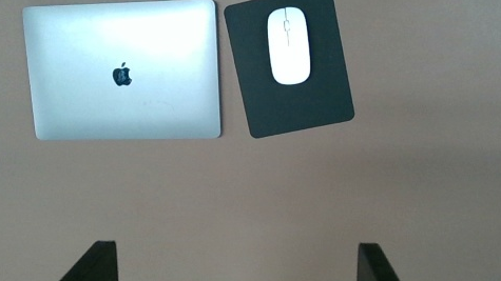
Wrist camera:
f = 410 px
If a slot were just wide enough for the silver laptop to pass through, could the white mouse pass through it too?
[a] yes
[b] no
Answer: [a] yes
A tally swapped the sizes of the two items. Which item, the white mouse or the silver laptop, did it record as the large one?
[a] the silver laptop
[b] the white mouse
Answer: [b] the white mouse
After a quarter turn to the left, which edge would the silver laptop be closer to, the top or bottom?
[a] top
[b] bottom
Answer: [b] bottom
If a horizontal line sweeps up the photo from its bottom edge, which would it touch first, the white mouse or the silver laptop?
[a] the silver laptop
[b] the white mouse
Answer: [a] the silver laptop
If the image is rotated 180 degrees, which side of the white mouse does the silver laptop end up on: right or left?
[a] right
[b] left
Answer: [a] right
